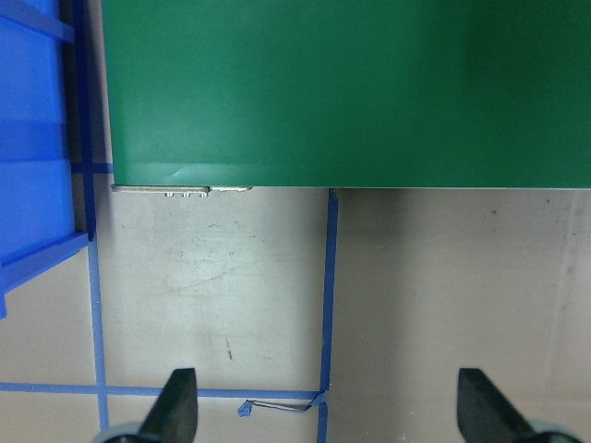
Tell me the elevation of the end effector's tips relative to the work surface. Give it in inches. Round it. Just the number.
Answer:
11
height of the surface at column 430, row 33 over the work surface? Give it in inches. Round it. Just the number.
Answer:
3
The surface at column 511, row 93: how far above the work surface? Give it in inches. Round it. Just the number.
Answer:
3
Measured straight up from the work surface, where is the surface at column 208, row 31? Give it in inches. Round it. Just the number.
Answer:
3
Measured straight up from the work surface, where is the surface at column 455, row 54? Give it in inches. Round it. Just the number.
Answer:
3
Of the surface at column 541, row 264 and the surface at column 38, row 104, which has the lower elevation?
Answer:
surface at column 541, row 264
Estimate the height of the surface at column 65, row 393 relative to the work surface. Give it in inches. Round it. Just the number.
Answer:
0
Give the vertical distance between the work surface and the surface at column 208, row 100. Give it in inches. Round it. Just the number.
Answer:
3
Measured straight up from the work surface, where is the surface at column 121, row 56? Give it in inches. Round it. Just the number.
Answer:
3
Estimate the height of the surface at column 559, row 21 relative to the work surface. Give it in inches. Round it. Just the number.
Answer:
3
